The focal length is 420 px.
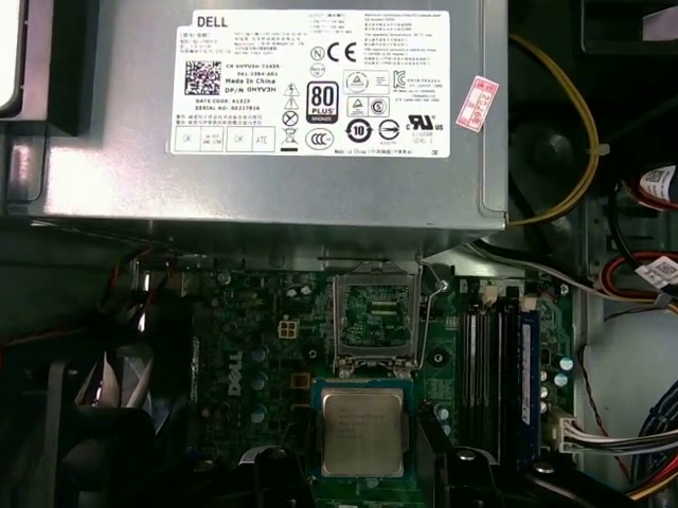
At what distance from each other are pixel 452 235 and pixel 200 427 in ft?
0.658

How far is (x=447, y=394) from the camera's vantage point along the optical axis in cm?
24.9

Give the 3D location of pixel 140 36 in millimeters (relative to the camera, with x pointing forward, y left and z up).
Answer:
(119, 56, 64)

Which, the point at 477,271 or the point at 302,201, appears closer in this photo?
the point at 302,201

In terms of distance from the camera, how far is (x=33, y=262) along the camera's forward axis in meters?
0.143

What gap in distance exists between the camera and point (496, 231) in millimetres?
116

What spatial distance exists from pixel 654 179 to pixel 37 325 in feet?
0.880

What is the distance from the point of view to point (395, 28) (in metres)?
0.117

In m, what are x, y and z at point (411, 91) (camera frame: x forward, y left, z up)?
(0.116, -0.021, 0.047)

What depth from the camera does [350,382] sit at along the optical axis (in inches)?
6.11

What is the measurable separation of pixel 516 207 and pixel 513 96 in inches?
2.64

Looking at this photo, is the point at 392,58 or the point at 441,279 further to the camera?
the point at 441,279

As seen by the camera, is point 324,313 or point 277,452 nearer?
point 277,452

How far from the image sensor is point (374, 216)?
4.52 inches

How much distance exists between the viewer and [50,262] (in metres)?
0.151

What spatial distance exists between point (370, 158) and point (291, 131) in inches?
0.90

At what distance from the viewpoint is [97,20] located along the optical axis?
4.68 inches

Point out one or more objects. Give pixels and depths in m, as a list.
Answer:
- power supply (277, 127): 0.116 m
- cpu (362, 429): 0.151 m
- open socket (373, 319): 0.253 m
